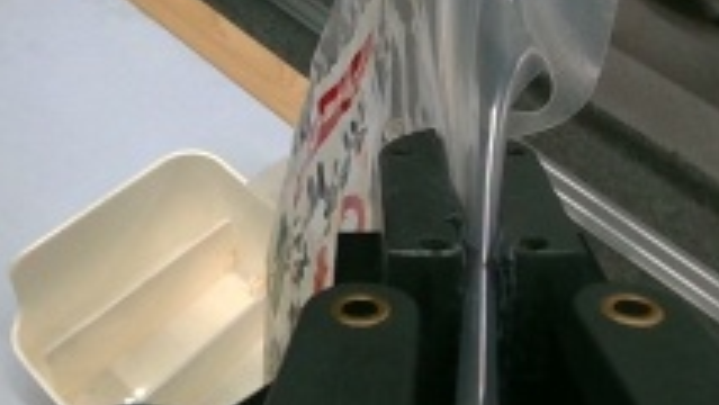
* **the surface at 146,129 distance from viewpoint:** 555 millimeters.
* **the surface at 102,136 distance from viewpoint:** 546 millimeters.
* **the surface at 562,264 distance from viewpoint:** 78 millimeters.
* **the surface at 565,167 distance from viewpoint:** 1432 millimeters.
